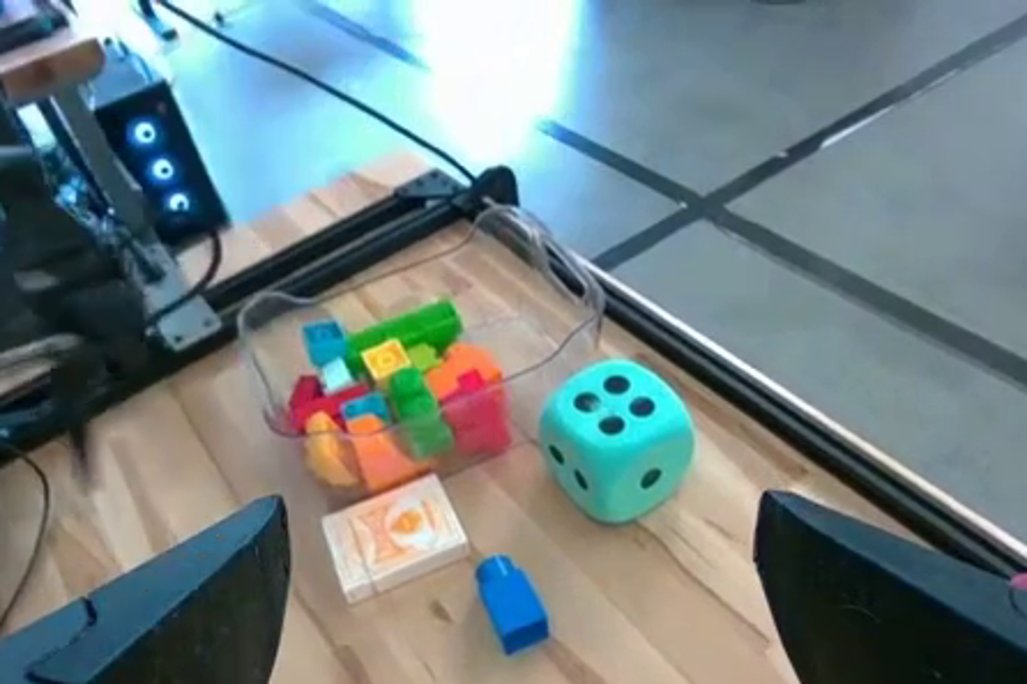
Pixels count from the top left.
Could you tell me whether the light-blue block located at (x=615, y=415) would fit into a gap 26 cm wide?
Yep.
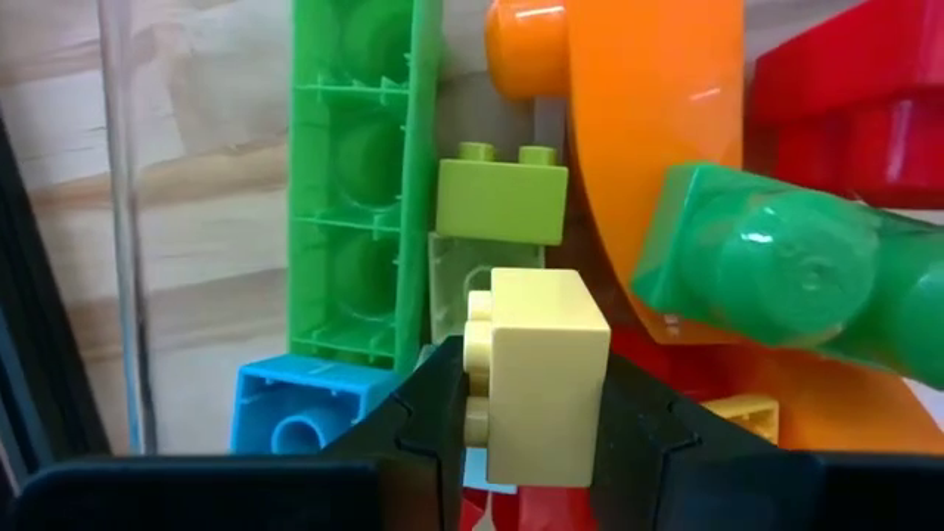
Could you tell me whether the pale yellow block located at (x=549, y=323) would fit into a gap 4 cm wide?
Yep.
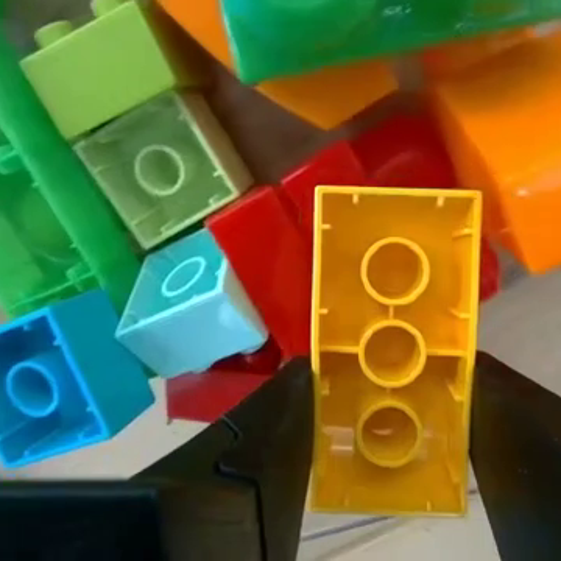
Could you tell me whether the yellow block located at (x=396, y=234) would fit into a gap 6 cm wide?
Yep.
